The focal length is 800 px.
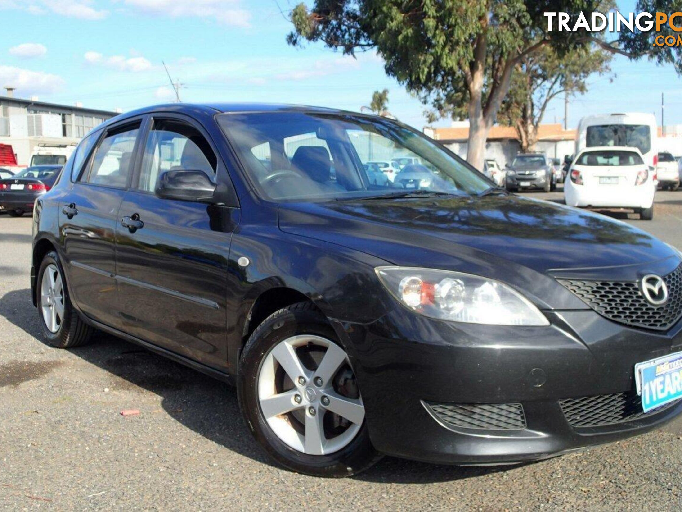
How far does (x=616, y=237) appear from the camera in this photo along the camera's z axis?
3.56m

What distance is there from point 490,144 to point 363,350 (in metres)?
63.1

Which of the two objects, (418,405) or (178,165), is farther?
(178,165)

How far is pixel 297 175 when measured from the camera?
4.05 m

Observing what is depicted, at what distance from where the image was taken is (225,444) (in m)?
3.83

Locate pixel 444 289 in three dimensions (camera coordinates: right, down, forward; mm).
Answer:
(386, 123, 2979)

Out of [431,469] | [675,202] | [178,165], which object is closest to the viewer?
[431,469]

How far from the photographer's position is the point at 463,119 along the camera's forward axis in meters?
57.8

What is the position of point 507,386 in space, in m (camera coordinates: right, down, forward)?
(0.60, 0.48, 2.90)

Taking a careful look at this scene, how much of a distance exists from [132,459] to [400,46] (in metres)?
19.4

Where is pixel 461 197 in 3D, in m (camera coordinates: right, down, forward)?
(0.64, -0.31, 4.28)

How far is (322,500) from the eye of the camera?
319 cm

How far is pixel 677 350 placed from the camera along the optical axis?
3161 millimetres

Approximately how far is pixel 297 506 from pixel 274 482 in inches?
10.2

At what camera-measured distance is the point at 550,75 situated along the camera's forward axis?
157 feet

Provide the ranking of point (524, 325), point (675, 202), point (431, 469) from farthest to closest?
point (675, 202)
point (431, 469)
point (524, 325)

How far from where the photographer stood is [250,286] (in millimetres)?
3588

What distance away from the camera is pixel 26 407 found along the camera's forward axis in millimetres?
4448

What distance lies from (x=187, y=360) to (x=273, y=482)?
1032 millimetres

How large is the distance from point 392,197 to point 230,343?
1.09 m

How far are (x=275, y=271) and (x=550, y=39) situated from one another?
21206mm

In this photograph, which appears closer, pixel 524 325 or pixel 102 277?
pixel 524 325
